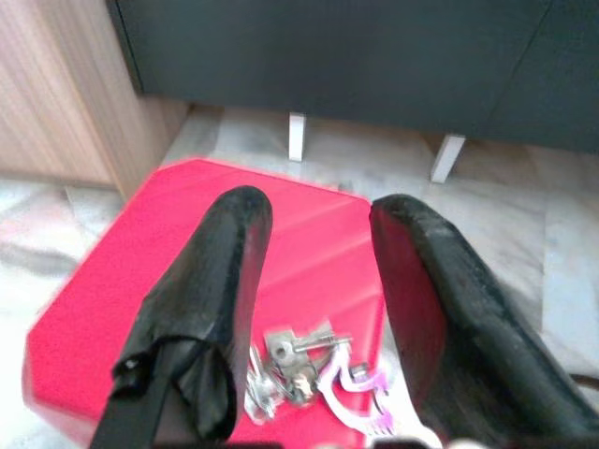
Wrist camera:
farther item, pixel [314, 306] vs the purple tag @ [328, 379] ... pixel [314, 306]
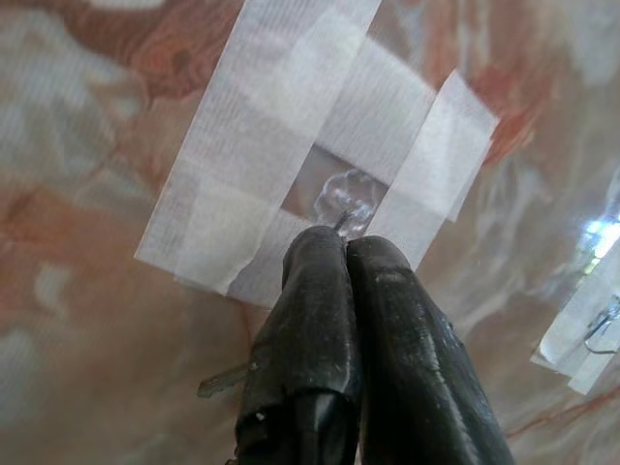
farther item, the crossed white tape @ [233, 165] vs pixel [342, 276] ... crossed white tape @ [233, 165]
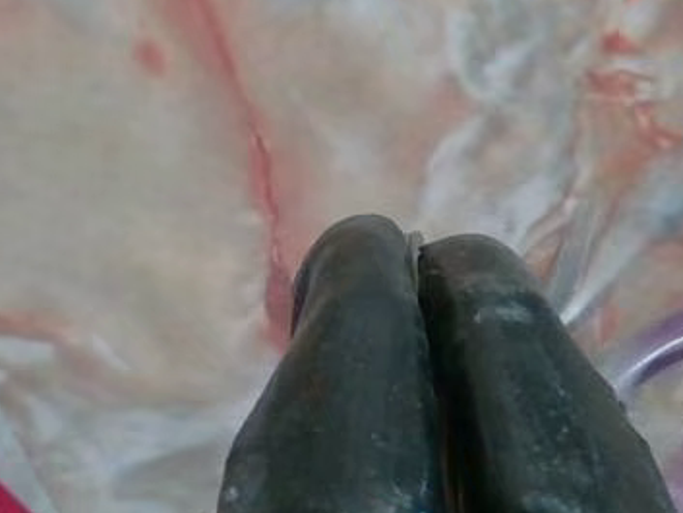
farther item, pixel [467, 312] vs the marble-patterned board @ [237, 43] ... marble-patterned board @ [237, 43]
